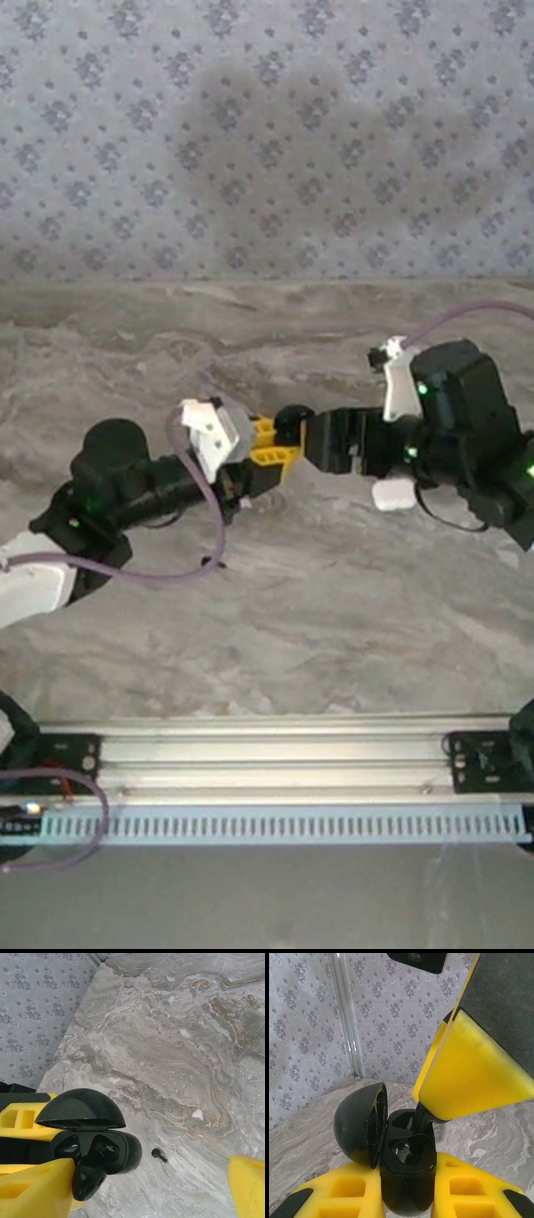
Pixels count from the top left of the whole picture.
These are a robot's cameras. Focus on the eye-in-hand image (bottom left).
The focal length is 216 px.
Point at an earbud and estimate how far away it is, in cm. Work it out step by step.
Position in the image: (88, 1174)
Opposite edges: (85, 1200), (91, 1167)
Size in pixels = √((91 - 85)² + (1200 - 1167)²) = 34 px
Real size ≈ 1.4 cm
Depth = focal length × real size / size in pixels = 216 × 1.4 / 34 = 8.9 cm
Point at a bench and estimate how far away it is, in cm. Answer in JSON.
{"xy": [221, 1052], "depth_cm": 39.7}
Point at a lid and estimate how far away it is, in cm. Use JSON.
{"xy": [80, 1110], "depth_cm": 9.2}
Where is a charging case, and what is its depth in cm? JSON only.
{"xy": [121, 1152], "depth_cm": 9.7}
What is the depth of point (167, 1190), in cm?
35.8
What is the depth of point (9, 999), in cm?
61.1
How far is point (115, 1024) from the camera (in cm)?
58.7
